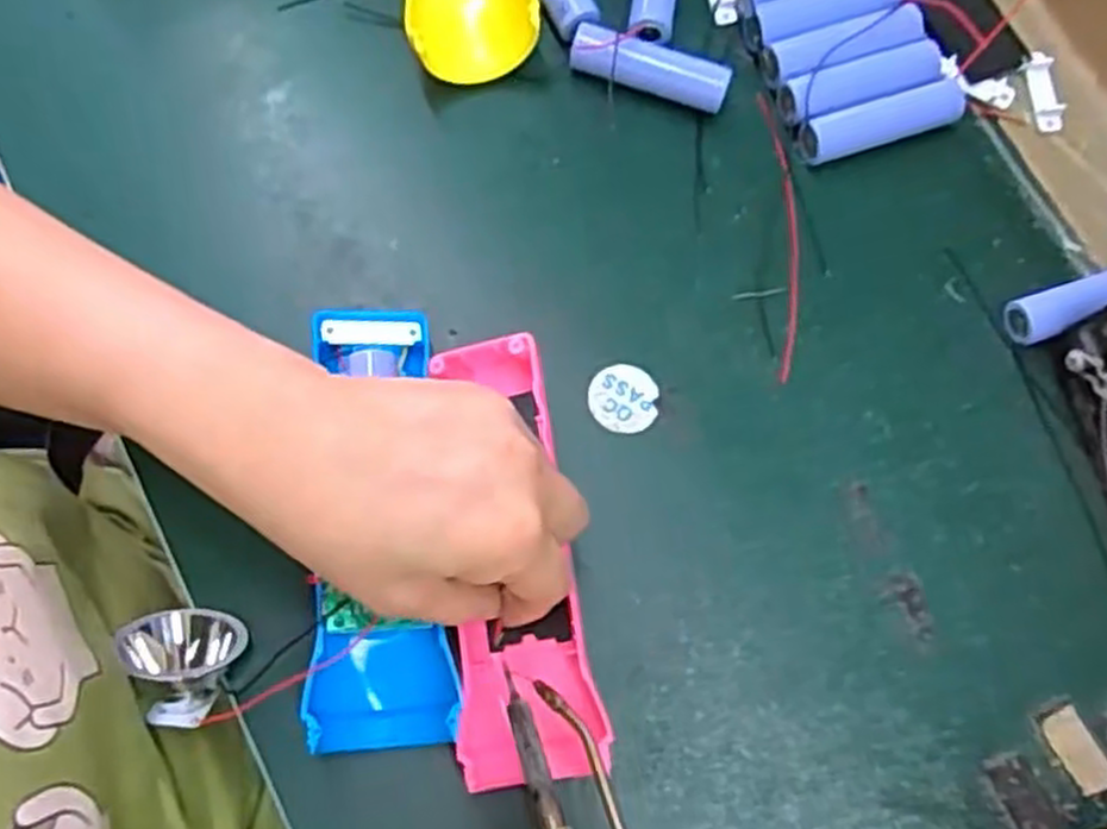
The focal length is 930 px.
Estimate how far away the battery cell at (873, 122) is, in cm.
37.7
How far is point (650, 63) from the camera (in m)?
0.37
